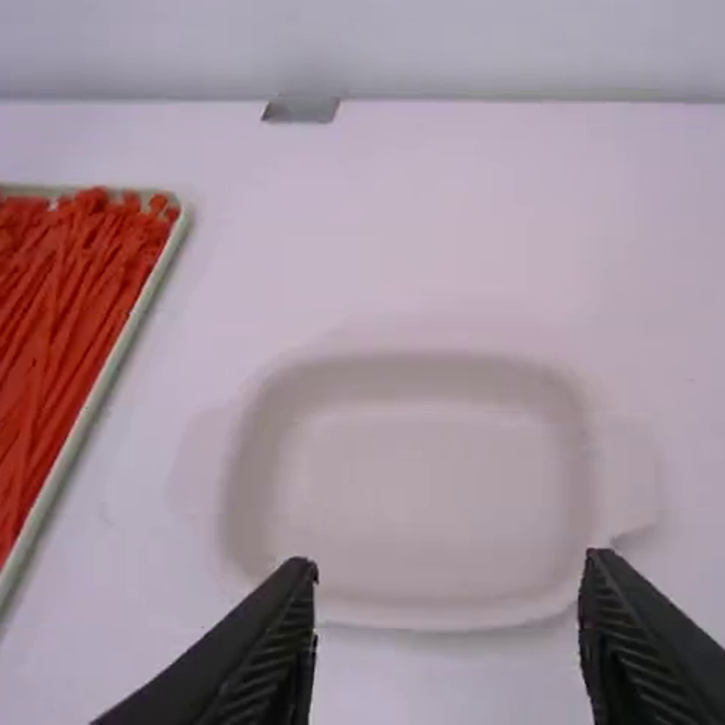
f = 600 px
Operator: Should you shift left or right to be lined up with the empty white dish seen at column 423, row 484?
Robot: The empty white dish seen at column 423, row 484? left.
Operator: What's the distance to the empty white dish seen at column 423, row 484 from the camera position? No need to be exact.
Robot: Depth: 323 mm.
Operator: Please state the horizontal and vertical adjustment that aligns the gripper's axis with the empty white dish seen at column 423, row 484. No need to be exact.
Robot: Shift 15 mm left and 124 mm down.
